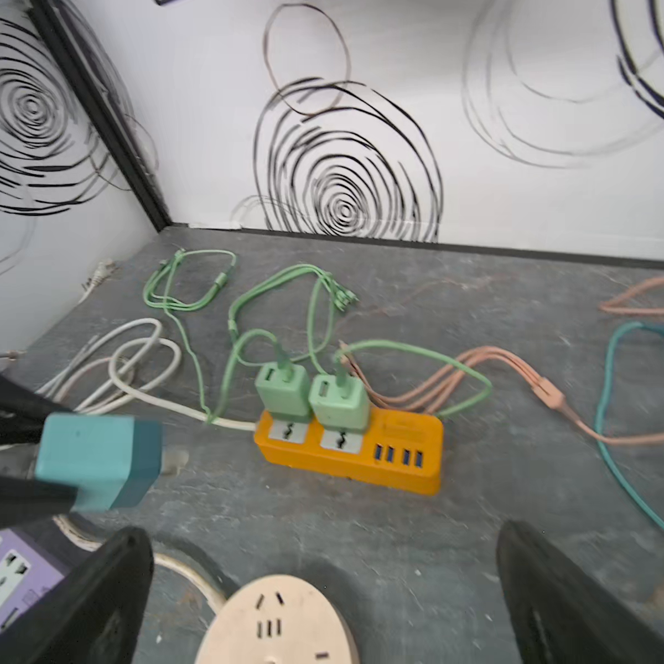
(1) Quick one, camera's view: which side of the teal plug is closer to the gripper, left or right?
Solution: right
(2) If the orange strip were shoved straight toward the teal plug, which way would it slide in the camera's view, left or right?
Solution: left
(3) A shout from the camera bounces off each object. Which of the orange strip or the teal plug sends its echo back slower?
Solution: the orange strip
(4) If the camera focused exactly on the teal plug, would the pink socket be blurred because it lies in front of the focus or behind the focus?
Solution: behind the focus
